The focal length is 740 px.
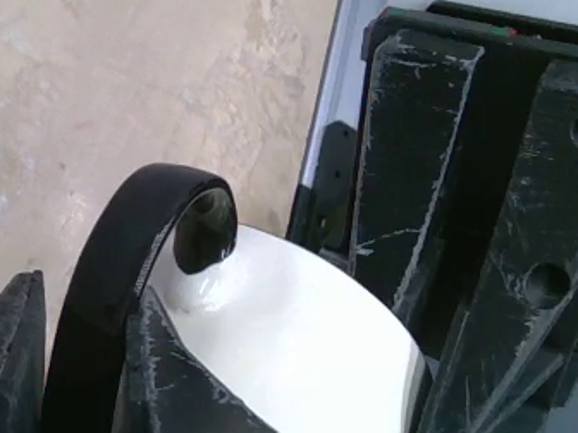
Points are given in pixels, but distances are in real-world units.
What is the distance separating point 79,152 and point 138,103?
0.07m

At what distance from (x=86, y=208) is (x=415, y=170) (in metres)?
0.36

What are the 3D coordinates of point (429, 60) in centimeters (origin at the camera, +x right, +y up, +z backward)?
(2.9, 3.4, -16.9)

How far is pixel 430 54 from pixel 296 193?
450 millimetres

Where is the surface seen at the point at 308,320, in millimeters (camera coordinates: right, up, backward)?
(3, -21, -156)

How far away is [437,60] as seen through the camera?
16.8 cm

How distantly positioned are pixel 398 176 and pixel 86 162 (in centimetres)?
36.2

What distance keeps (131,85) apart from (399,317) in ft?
1.33

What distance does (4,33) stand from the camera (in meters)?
0.47

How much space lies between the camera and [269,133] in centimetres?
61.1

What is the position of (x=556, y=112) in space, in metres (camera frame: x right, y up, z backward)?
(0.051, 0.021, -0.159)

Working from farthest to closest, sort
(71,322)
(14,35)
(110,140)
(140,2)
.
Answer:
(140,2)
(110,140)
(14,35)
(71,322)

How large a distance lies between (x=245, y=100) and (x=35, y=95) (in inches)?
7.21

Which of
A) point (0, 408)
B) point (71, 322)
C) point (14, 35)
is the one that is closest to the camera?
point (0, 408)

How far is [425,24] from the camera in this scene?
174mm

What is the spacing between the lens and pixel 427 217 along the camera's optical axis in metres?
0.17

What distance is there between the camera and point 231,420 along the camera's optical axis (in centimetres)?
8.3

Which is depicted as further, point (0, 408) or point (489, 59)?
point (489, 59)

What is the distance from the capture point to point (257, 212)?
23.12 inches

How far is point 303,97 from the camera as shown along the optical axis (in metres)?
0.65

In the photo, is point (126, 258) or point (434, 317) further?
point (434, 317)

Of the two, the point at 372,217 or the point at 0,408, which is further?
the point at 372,217

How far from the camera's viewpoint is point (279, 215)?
0.60 meters
